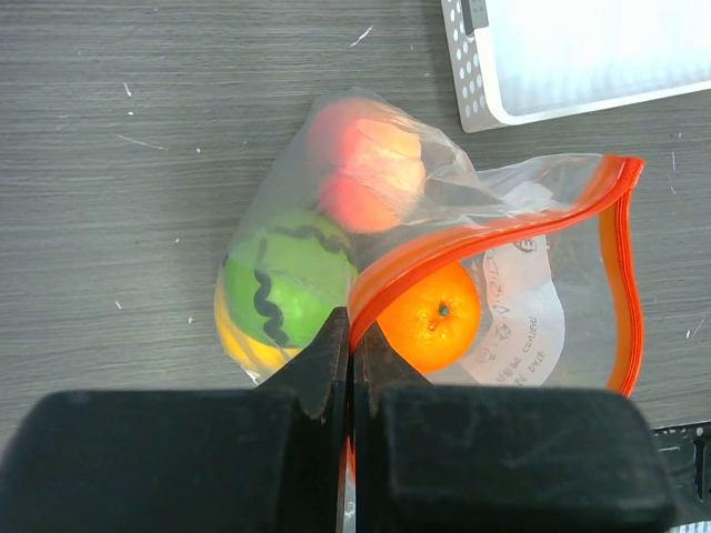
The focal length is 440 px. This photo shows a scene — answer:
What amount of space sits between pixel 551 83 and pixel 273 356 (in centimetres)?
32.9

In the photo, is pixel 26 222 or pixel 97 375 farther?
pixel 97 375

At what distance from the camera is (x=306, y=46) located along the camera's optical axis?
343 millimetres

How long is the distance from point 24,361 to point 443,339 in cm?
32.5

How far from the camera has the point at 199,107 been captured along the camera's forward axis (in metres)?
0.337

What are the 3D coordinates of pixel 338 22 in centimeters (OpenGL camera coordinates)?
(-1.4, 19.6, -34.5)

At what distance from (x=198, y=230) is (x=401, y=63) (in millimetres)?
214

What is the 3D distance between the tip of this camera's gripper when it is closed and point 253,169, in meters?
0.235

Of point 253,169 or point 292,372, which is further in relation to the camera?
point 253,169

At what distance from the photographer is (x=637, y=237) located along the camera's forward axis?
1.339 ft

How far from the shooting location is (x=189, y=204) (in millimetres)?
344

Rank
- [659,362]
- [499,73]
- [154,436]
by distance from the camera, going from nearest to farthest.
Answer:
[154,436], [499,73], [659,362]

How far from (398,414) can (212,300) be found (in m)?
0.342

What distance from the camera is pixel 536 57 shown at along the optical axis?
1.215ft

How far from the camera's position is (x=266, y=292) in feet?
0.766

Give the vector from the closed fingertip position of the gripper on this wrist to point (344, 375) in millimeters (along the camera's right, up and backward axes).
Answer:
(0, -6, 58)

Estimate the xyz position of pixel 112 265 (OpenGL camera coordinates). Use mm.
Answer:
(-191, 2, -340)

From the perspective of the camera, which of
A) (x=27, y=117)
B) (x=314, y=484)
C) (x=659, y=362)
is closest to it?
(x=314, y=484)

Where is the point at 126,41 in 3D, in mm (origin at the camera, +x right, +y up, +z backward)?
(-172, 171, -323)

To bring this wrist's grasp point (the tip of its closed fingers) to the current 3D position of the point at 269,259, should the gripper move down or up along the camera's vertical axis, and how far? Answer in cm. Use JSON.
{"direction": "up", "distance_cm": 2.2}

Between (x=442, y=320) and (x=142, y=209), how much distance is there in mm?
247

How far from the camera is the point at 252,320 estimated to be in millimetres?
239

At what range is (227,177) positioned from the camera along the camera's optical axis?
0.346 m

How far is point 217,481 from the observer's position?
0.099 feet

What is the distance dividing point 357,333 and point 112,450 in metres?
0.088

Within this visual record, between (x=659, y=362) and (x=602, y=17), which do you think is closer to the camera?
(x=602, y=17)

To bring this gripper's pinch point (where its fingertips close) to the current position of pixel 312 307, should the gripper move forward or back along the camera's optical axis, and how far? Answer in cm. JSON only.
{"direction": "forward", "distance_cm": 7.8}
